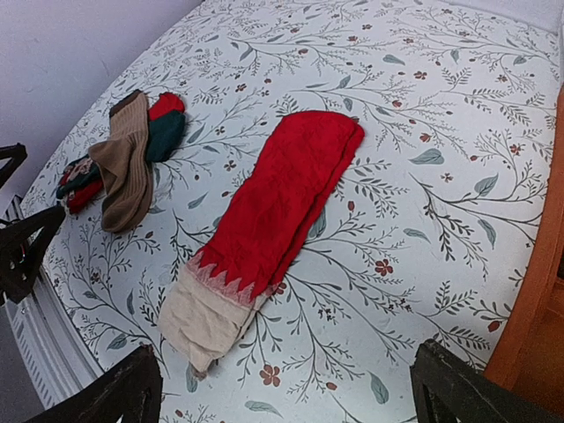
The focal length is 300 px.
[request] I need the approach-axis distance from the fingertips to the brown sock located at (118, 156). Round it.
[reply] Something like 29 cm.
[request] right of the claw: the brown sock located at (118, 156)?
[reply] No
